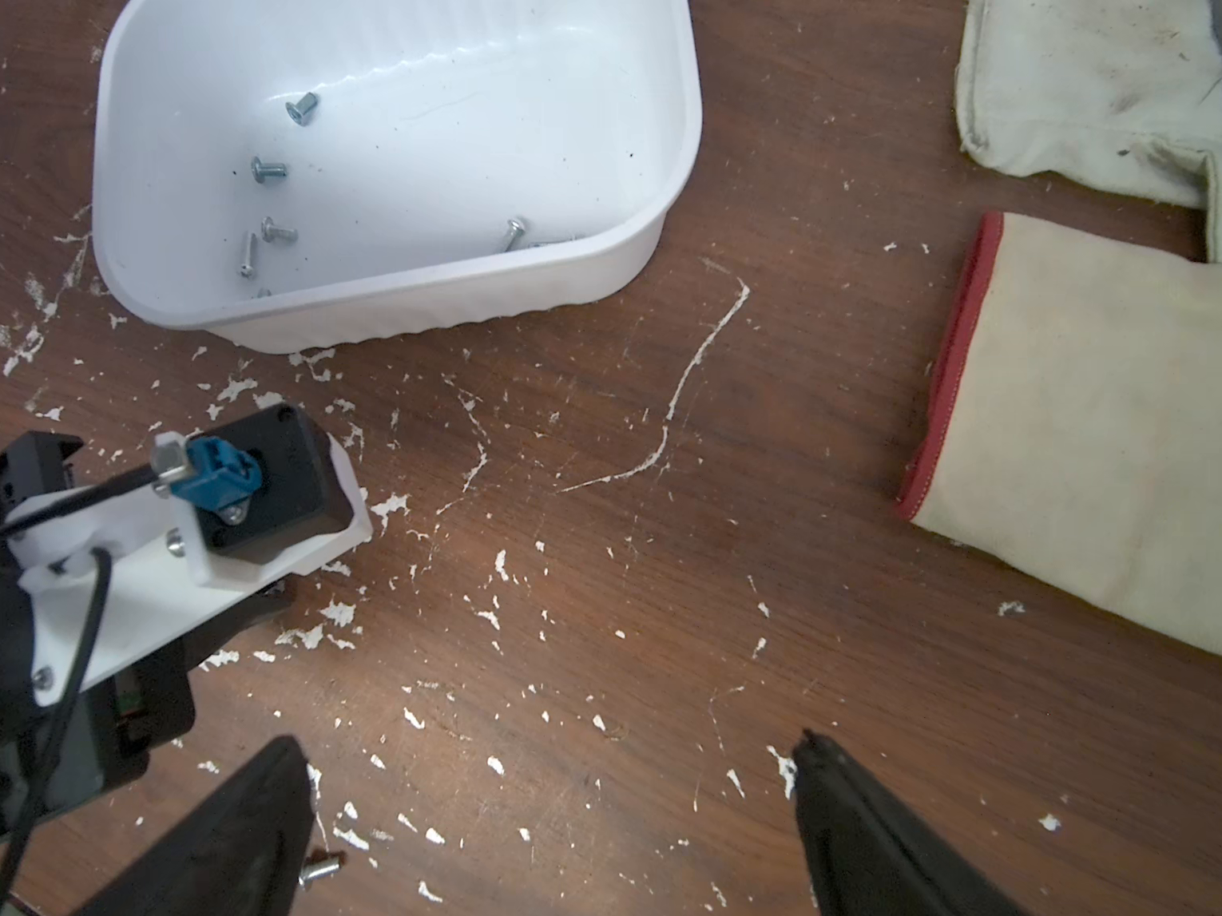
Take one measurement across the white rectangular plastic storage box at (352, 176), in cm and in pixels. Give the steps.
True span ≈ 23.7 cm
Edges: (94, 176), (688, 176)
Apparent span = 688 - 94 = 594 px
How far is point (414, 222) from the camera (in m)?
0.269
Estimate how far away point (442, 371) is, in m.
0.258
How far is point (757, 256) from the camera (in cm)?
24.4
